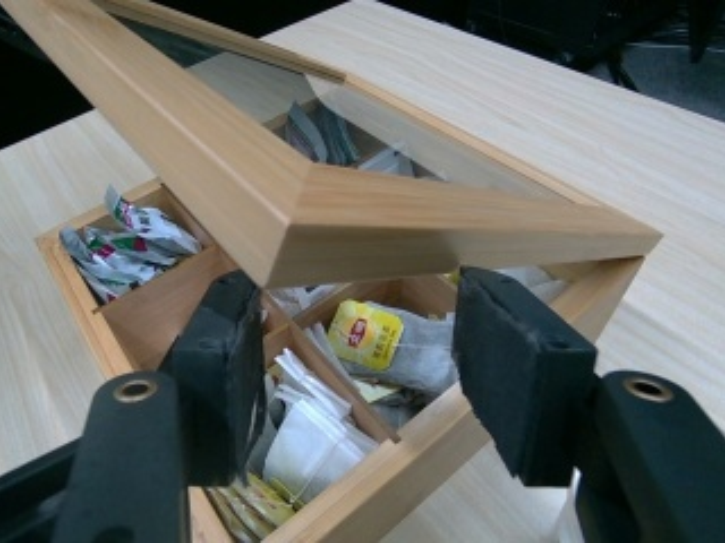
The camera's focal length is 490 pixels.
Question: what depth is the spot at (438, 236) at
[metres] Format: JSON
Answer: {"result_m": 0.10}

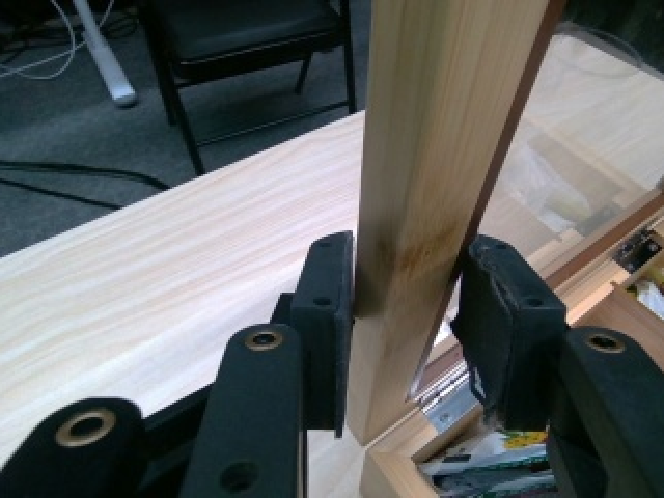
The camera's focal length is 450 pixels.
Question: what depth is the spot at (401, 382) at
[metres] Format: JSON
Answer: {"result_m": 0.15}

